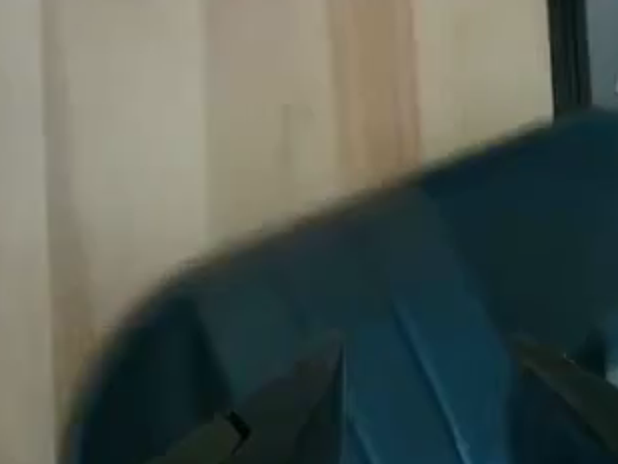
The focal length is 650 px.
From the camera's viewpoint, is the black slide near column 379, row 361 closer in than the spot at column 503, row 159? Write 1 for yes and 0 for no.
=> 1
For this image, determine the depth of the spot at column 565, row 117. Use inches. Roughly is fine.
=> 10 inches.
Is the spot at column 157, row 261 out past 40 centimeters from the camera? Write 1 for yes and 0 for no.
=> 0
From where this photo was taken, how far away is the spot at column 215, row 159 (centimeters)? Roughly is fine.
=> 23 centimeters.
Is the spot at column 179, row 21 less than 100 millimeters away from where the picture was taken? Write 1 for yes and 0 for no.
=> 0
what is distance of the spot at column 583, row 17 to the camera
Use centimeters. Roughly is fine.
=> 27 centimeters.
